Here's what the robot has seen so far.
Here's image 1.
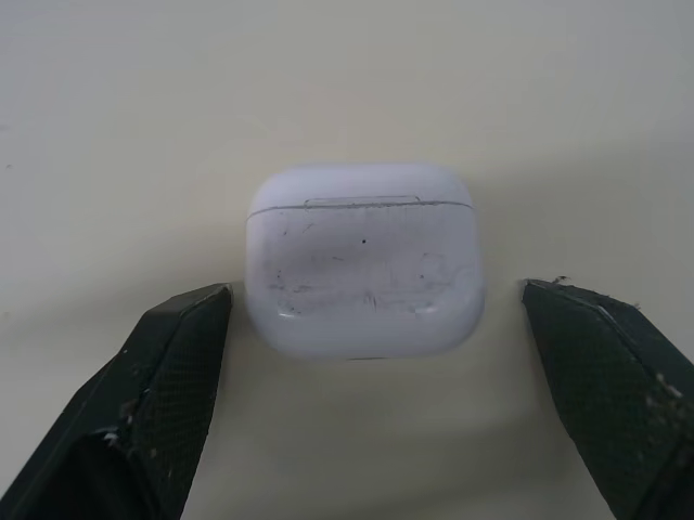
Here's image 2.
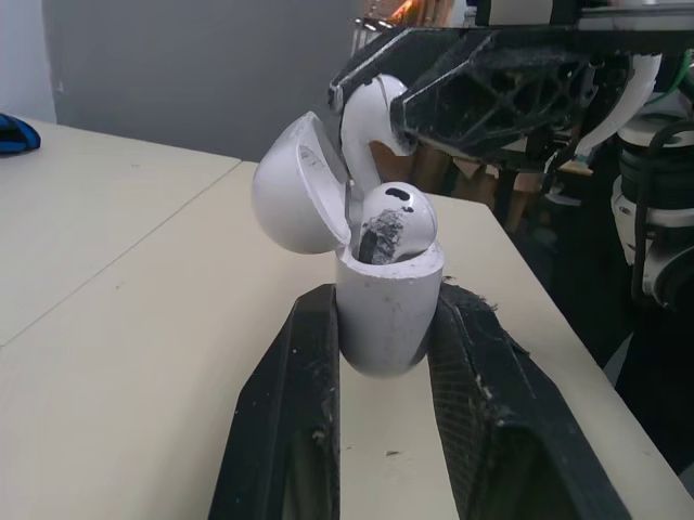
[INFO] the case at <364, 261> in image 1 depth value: 8.6 cm
